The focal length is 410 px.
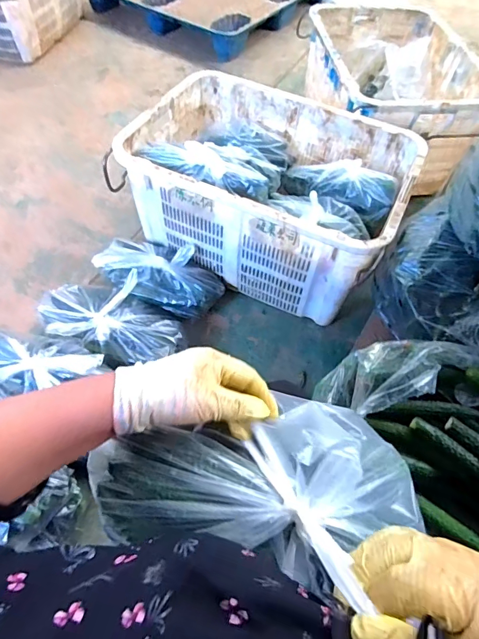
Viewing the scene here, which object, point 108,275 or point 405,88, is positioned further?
point 405,88

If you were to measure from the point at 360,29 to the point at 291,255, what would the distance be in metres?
1.302

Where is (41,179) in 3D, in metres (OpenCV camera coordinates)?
(-0.684, -0.482, 1.400)

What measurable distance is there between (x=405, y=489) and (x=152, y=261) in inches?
33.09

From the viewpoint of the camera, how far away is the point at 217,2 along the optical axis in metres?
1.976

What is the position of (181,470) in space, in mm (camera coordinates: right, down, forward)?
(-50, 130, 347)

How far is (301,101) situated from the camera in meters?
1.120

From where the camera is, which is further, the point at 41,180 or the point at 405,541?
the point at 41,180

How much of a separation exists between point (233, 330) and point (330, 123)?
62.9 cm

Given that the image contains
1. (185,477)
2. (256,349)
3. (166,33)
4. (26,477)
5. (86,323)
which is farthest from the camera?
(166,33)

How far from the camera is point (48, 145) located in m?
1.494

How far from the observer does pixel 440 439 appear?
703 millimetres

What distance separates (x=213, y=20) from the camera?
1.887 m

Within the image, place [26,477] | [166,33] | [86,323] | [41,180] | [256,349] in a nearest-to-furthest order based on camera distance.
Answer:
[26,477] → [86,323] → [256,349] → [41,180] → [166,33]

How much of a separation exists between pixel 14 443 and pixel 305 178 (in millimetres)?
1011

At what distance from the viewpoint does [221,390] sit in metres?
0.343

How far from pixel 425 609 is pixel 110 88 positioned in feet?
6.855

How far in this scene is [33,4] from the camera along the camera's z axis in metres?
1.750

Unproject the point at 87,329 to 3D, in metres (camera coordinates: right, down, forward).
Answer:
(-0.364, 0.023, 0.969)

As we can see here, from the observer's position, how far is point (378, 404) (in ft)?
2.241

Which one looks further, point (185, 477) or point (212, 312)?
point (212, 312)

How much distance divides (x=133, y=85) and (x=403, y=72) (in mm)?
1147

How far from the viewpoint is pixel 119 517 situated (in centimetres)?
36.1
